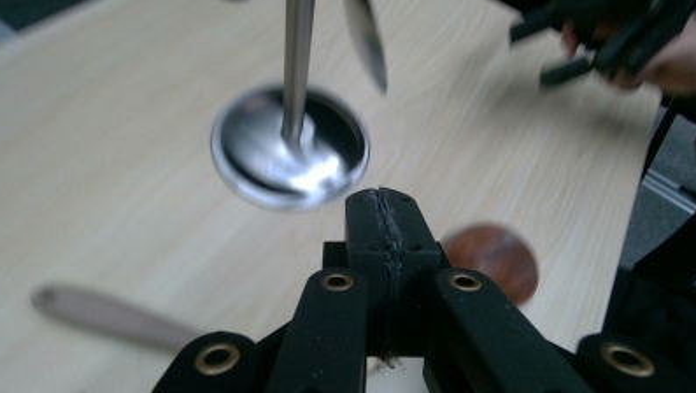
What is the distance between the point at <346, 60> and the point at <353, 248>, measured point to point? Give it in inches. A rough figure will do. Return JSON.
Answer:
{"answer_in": 16}
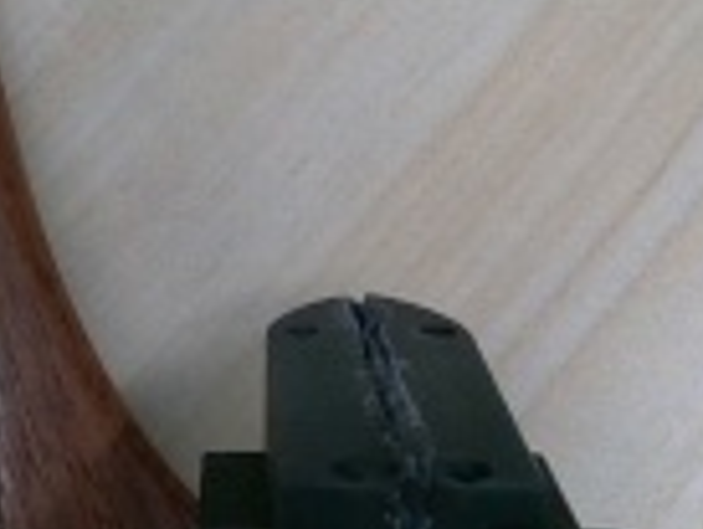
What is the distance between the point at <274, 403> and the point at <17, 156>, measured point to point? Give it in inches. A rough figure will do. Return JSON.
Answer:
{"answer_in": 2}
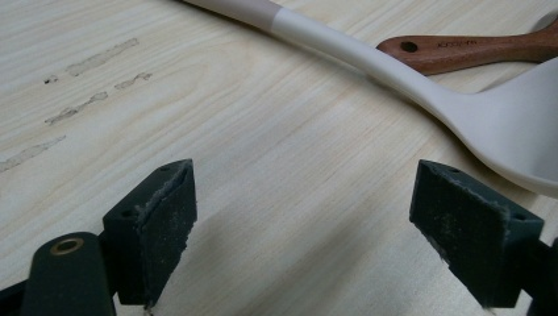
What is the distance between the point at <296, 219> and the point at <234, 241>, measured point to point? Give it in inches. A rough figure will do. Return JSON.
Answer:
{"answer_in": 1}
